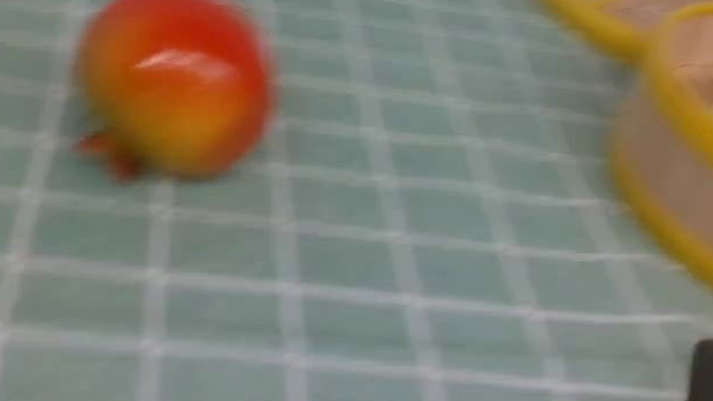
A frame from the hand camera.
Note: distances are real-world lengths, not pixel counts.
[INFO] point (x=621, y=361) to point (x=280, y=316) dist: 13.0cm
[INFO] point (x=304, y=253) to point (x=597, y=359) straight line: 11.7cm
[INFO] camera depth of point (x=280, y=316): 36.8cm
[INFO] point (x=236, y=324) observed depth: 36.0cm
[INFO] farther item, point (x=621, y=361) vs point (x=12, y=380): point (x=621, y=361)
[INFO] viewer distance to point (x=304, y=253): 39.9cm
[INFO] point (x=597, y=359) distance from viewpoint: 38.9cm
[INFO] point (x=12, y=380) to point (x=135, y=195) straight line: 10.3cm
